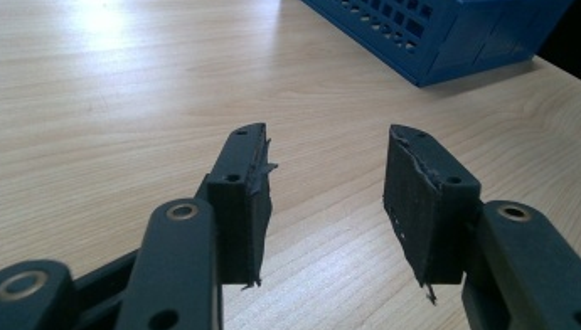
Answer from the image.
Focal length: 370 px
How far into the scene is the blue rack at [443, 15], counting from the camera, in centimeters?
about 32.2cm

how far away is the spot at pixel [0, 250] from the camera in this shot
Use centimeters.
about 17.4cm

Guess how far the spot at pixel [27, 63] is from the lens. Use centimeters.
about 27.5cm

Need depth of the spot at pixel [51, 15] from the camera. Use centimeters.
about 32.7cm

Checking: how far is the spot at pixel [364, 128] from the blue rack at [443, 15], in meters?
about 0.134m

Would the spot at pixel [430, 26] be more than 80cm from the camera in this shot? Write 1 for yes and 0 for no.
0

